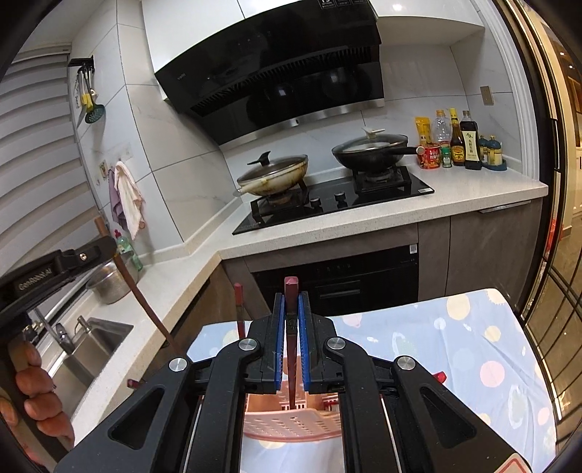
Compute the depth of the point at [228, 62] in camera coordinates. Looks like 62.5 centimeters.
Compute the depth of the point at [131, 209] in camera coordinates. Looks like 70.6 centimeters.
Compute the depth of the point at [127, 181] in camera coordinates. Looks like 67.9 centimeters.
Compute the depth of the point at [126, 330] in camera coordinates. Looks like 47.1 centimeters.
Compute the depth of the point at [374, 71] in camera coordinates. Looks like 71.6 centimeters.
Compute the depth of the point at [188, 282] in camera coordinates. Looks like 62.0 centimeters.
